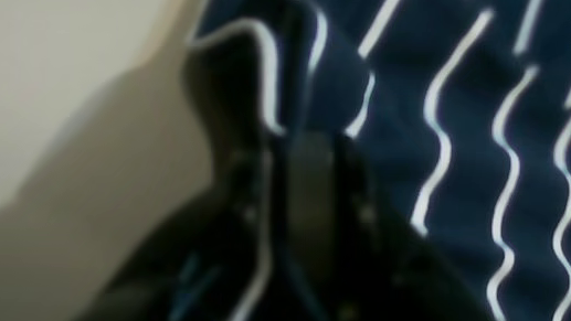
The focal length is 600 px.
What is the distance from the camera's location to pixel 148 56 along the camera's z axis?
167mm

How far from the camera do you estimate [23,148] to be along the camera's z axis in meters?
0.149

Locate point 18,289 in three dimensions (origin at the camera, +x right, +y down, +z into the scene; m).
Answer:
(-0.063, 0.031, 0.141)

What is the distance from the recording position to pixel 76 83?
0.519 feet

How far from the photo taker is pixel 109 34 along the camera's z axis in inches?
6.49

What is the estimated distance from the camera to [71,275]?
0.478 feet

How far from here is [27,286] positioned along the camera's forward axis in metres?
0.142

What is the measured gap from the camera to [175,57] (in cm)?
16.9

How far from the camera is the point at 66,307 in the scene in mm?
144

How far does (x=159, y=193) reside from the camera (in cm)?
15.8
